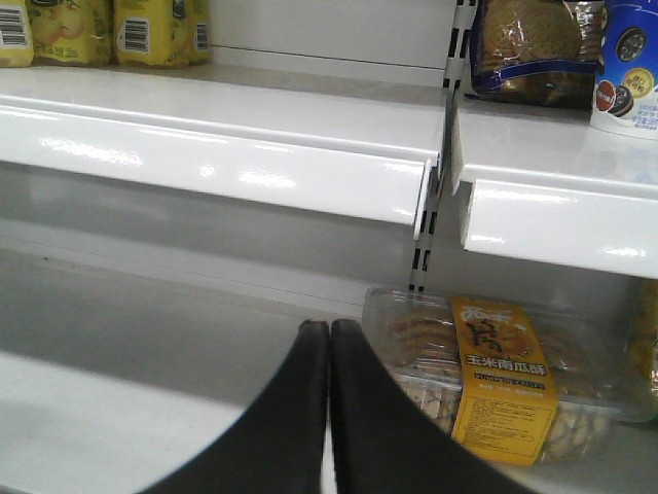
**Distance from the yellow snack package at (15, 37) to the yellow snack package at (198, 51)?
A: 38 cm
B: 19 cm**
B

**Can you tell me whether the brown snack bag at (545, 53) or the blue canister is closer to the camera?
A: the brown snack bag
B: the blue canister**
B

